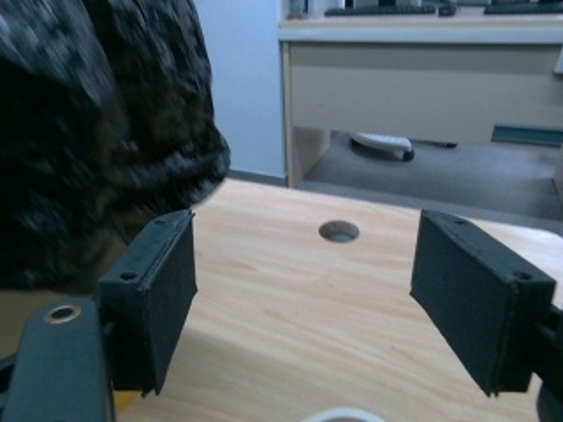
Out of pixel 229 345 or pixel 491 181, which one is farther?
pixel 491 181

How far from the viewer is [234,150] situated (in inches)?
71.83

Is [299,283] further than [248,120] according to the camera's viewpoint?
No

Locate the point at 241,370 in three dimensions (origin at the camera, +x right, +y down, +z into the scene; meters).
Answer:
(-0.032, 0.128, 0.306)

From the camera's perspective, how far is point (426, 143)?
2.199m

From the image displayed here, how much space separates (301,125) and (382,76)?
39.9 cm

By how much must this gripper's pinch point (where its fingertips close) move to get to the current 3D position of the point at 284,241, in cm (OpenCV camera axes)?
(-0.3, 3.0, 34.3)

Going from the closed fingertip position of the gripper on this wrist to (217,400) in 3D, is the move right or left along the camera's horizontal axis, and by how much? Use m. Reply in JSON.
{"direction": "left", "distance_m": 0.054}

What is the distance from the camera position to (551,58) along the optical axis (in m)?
1.168

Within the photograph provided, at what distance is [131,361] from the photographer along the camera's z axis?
0.070m

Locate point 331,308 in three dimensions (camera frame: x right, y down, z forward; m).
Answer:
(0.047, 0.092, 0.361)

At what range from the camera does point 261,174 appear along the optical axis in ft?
6.015

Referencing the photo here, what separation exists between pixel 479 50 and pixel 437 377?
125.1 centimetres

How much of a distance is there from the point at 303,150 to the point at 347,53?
0.533m

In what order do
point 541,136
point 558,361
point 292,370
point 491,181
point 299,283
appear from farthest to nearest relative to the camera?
point 491,181, point 541,136, point 299,283, point 292,370, point 558,361

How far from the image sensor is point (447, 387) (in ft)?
0.945

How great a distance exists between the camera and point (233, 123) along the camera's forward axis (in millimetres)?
1753

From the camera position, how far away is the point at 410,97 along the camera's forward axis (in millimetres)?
1402

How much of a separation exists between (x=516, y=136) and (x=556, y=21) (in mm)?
352

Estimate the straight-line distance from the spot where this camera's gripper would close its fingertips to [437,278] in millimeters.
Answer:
39

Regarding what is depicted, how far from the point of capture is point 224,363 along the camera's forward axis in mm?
312

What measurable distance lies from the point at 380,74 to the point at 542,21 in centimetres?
49.4

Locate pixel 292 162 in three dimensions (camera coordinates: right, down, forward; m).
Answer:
(0.052, -0.224, 1.765)

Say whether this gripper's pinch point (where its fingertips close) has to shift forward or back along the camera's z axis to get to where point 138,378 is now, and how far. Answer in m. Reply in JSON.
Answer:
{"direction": "back", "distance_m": 0.041}

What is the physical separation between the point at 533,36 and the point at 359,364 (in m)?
1.267

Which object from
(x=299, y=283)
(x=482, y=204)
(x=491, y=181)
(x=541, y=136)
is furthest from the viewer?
(x=491, y=181)

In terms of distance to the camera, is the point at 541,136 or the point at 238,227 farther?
the point at 541,136
